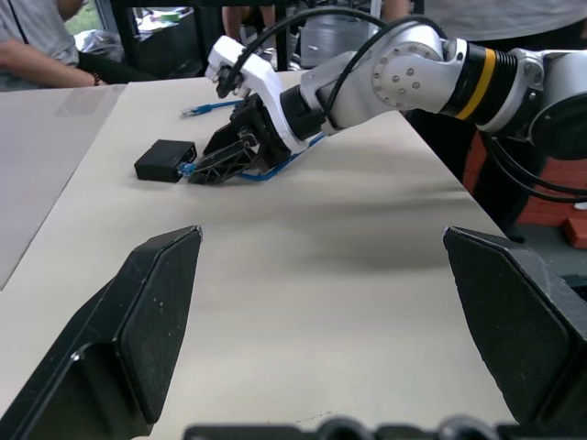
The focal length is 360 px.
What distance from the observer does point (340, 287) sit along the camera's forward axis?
26.1cm

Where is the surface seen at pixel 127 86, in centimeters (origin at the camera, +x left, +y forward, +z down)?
(26.7, 58.0, -21.8)

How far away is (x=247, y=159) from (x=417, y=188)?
168mm

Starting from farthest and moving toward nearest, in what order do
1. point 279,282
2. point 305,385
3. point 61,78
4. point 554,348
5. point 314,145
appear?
point 61,78 → point 314,145 → point 279,282 → point 305,385 → point 554,348

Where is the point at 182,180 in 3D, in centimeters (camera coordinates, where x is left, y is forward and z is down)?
(11.3, 36.9, -4.2)

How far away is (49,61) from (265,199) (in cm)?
89.2

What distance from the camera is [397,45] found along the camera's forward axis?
26.7 cm

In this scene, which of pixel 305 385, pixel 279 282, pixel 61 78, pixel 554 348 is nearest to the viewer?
pixel 554 348

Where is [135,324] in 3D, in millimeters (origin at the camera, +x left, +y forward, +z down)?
(27, 62, 18)

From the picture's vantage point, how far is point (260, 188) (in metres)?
0.363

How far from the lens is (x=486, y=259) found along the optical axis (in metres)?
0.081

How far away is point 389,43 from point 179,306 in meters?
0.267

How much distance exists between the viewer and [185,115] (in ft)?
1.594

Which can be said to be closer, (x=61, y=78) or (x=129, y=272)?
(x=129, y=272)

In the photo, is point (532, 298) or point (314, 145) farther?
point (314, 145)

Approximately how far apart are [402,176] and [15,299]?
347mm

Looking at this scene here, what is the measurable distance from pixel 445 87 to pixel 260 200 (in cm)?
18.5

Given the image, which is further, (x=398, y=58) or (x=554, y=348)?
(x=398, y=58)

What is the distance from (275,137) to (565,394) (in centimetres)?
28.2

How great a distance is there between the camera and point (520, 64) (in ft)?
0.873

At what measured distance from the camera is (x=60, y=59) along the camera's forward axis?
3.517 feet

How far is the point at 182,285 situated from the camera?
85mm

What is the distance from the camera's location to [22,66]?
878mm
